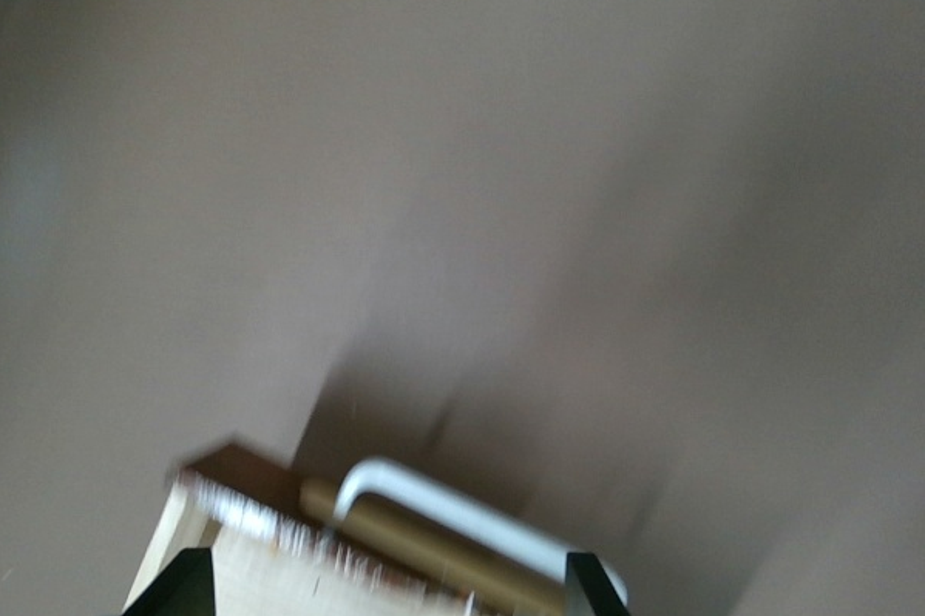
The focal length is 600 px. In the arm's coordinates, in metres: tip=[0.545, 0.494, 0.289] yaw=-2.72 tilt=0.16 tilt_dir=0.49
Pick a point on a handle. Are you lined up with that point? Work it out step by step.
Handle: pixel (454, 510)
Where the gripper would land: (479, 378)
Offset right in the picture ≈ -0.001 m
Offset up in the picture ≈ -0.044 m
Picture right, in the arm's axes = (cos(yaw), sin(yaw)) = (cos(-2.72), sin(-2.72)) = (-0.912, -0.409)
Picture up, in the arm's axes = (-sin(yaw), cos(yaw)) = (0.409, -0.912)
Move = offset right * picture right + offset up * picture up = -0.001 * (-0.912, -0.409) + (-0.044) * (0.409, -0.912) = (-0.017, 0.041) m
Target = tip + move = (0.545, 0.494) + (-0.017, 0.041) = (0.528, 0.535) m
Length of the move = sqrt((-0.017)^2 + 0.041^2) = 0.044 m
Lined up (within 0.02 m)? 0.044 >= 0.02, so no
